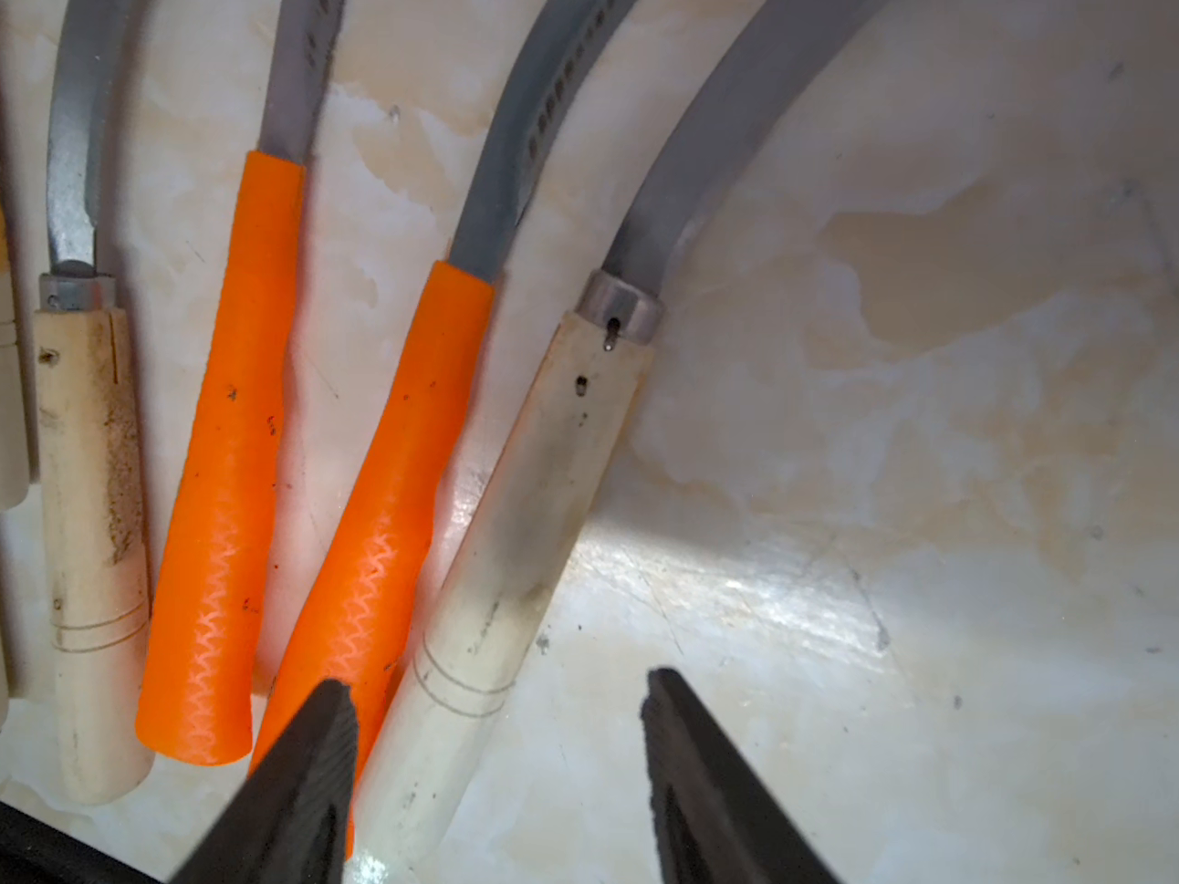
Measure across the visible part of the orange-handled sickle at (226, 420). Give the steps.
Actual size ≈ 14.7 cm
Edge pixels: (190, 762), (256, 151)
Apparent size = √((256 − 190)² + (762 − 151)²) = 615 px
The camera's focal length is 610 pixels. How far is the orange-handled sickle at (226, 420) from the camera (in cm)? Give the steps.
Distance from the camera = focal length × actual size ÷ apparent size = 610 × 14.7 ÷ 615 = 14.6 cm
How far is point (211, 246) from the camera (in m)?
0.161
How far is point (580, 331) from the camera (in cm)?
12.5
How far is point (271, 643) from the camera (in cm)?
17.5
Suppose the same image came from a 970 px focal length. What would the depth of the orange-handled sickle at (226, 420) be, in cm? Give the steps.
Distance from the camera = focal length × actual size ÷ apparent size = 970 × 14.7 ÷ 615 = 23.2 cm
